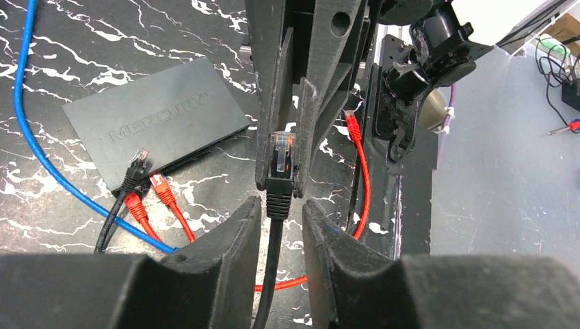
the spot at pixel (484, 38) depth from viewpoint: 32.2 cm
the spot at pixel (468, 118) depth value: 50.7 cm
viewer distance to the spot at pixel (81, 238): 27.2 cm
dist the spot at pixel (81, 238) to the spot at pixel (306, 154): 25.2 cm
d(the spot at pixel (516, 84), the spot at pixel (468, 118)): 19.0 cm
the spot at pixel (360, 91) camera depth: 44.3 cm
range to the spot at pixel (516, 84): 58.9 cm
